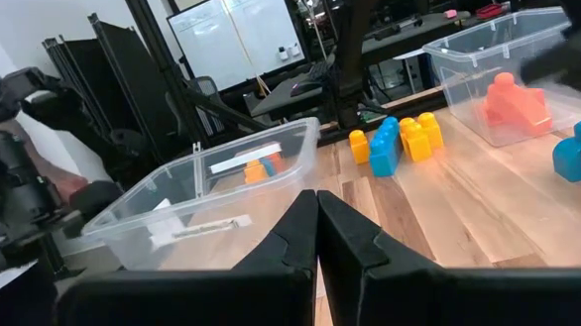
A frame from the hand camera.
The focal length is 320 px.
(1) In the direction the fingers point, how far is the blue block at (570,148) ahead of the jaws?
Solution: About 9.4 inches
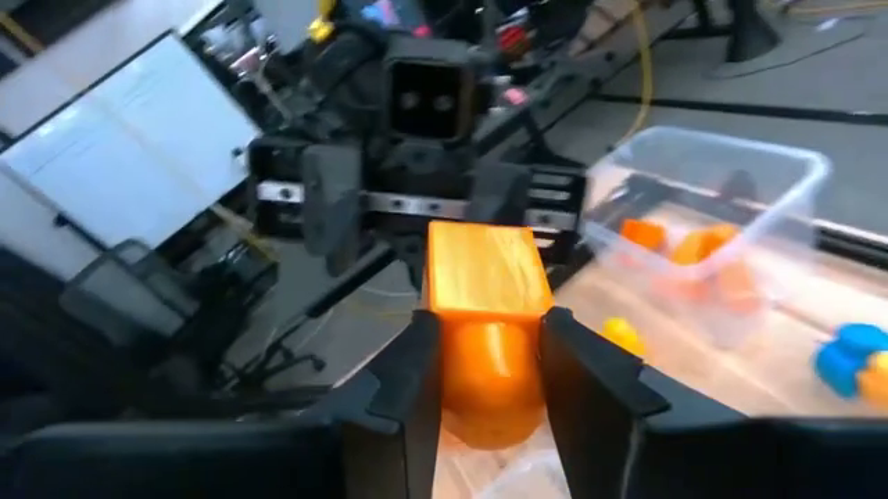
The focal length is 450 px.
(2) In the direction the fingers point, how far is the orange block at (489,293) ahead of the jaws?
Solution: About 0.4 inches
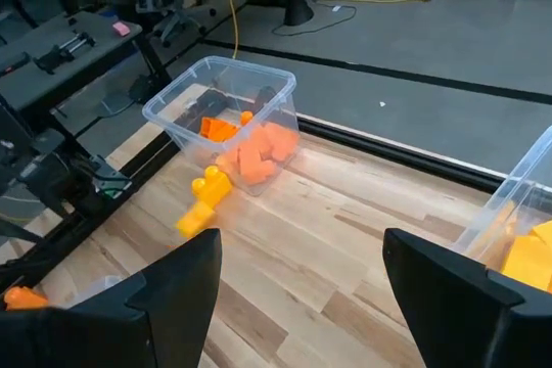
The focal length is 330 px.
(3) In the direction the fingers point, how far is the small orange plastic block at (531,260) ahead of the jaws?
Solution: About 8.0 inches
